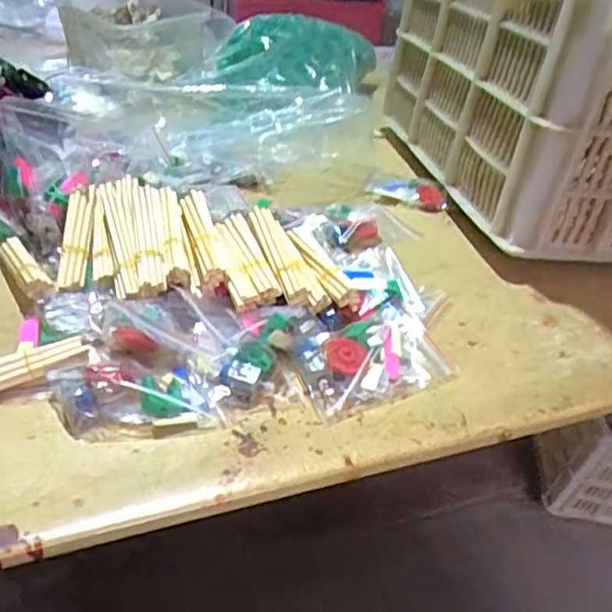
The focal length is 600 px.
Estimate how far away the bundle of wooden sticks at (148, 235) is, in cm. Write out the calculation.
Opposite edges: (132, 176), (153, 295)
Physical size ≈ 9.9 cm
Size in the image = √((153 − 132)² + (295 − 176)²) = 121 px
Distance = focal length × physical size / size in the image = 600 × 9.9 / 121 = 49.1 cm
